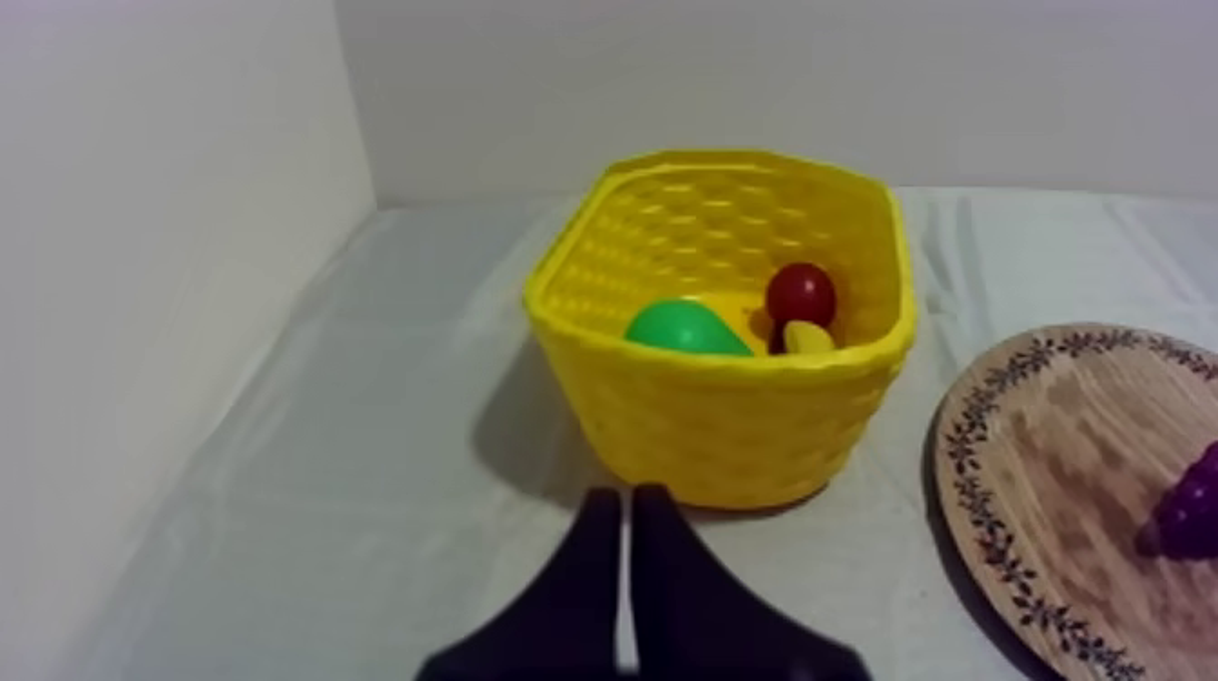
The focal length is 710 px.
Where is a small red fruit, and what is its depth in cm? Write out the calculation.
Pixel: (800, 292)
Opposite edges: (767, 295), (834, 295)
Apparent size = 834 - 767 = 67 px
True size ≈ 4.5 cm
Distance from the camera = focal length * true size / apparent size = 710 * 4.5 / 67 = 47.7 cm
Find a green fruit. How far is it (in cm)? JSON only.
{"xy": [684, 330], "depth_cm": 37.7}
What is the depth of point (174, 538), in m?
0.373
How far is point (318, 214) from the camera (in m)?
0.610
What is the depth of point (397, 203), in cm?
73.5
